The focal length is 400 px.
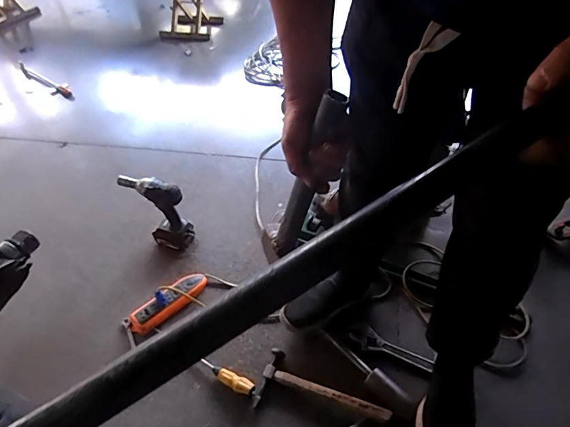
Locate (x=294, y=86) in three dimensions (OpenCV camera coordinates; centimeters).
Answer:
(1.3, -16.2, 51.2)

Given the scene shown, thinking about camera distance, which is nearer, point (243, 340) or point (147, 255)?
point (243, 340)

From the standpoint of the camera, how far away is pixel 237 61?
249.0 centimetres

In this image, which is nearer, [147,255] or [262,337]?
[262,337]

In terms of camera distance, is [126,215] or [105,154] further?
[105,154]

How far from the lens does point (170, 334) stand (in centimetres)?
18.2

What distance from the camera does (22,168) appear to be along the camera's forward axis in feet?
5.182

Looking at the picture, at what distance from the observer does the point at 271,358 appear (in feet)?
3.232

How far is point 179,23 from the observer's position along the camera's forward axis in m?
2.385

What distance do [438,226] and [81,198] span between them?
125.9cm

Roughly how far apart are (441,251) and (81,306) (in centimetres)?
105.6

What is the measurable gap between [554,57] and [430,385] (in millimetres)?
801

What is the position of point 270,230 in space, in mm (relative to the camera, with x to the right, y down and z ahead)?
(-25, 29, 678)

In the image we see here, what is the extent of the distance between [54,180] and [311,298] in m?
1.156

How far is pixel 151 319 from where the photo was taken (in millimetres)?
1081

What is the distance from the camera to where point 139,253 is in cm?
126.4

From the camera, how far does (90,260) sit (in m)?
1.234

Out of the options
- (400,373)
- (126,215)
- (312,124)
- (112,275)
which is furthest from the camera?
(126,215)

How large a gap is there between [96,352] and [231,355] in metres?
0.369

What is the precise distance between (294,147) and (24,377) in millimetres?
960

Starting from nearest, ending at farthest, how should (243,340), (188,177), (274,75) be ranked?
(243,340) → (188,177) → (274,75)

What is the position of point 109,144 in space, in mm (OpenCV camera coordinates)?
(-759, -299, 1736)

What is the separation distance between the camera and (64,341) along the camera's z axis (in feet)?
3.522
